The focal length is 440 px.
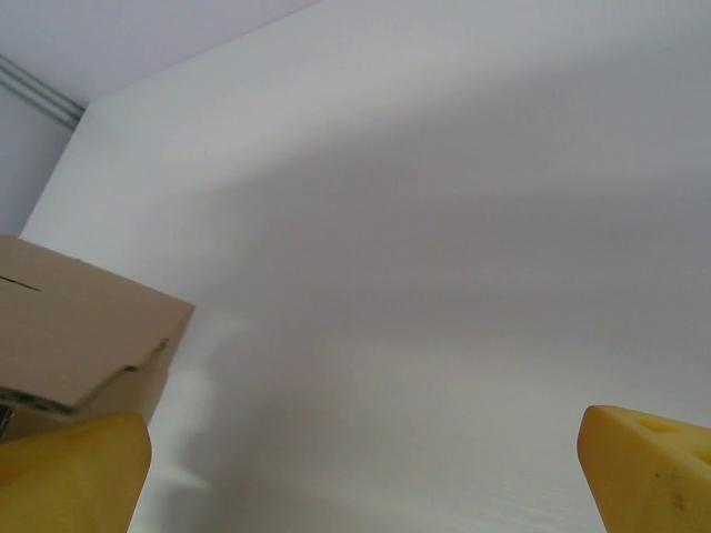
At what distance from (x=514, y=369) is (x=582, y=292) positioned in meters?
0.051

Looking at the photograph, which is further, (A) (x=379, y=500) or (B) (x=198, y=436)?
(B) (x=198, y=436)

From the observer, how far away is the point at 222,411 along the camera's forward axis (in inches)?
11.95

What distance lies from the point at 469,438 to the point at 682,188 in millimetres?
162

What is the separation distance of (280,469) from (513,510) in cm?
13.6

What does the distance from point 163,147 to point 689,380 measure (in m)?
0.538

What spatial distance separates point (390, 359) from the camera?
0.837ft

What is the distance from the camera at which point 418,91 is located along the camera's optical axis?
13.15 inches

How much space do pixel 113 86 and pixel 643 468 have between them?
0.798 meters

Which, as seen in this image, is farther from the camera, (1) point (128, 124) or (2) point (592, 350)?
(1) point (128, 124)

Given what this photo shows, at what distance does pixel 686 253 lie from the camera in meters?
0.200

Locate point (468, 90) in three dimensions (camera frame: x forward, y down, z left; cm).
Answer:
(30.8, -12.5, -7.9)

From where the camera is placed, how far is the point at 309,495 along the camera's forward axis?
0.806 ft

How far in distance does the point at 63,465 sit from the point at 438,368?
0.634ft

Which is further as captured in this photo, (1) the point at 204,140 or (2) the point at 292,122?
(1) the point at 204,140

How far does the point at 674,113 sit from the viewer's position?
8.96 inches

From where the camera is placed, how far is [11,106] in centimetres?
67.4

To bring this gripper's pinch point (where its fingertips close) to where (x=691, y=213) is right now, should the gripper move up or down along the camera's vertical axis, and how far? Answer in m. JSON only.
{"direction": "up", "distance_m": 0.061}

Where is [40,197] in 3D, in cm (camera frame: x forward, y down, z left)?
(66.9, -10.7, 49.5)

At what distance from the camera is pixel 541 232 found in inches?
9.43

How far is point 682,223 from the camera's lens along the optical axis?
20.5 cm

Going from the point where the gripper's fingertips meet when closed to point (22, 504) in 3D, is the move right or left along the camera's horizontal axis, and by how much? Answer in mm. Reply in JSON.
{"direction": "left", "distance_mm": 49}

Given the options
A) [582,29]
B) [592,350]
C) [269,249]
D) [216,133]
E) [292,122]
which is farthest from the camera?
[216,133]

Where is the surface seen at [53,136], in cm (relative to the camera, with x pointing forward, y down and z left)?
(72.2, -21.9, 51.2)

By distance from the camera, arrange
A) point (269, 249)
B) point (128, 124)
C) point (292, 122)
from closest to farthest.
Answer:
point (269, 249) < point (292, 122) < point (128, 124)

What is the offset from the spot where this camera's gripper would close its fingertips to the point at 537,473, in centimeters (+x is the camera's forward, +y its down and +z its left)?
(10.1, 5.8, -8.0)

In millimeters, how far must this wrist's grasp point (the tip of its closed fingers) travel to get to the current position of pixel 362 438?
162
